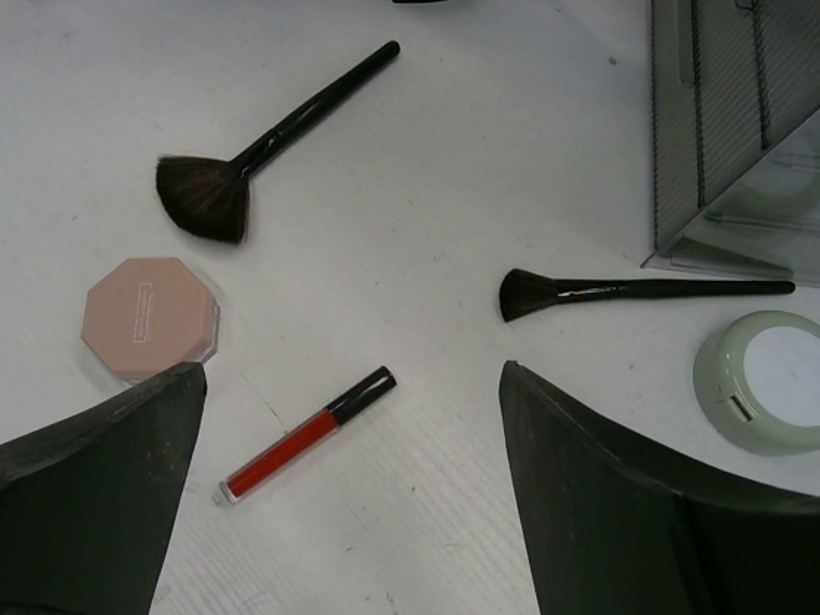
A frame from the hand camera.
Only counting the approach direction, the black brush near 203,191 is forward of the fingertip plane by 19 centimeters.
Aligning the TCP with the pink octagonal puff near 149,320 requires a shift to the left.
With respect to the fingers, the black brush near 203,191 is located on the left.
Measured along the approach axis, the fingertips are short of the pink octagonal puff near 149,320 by 10 centimeters.
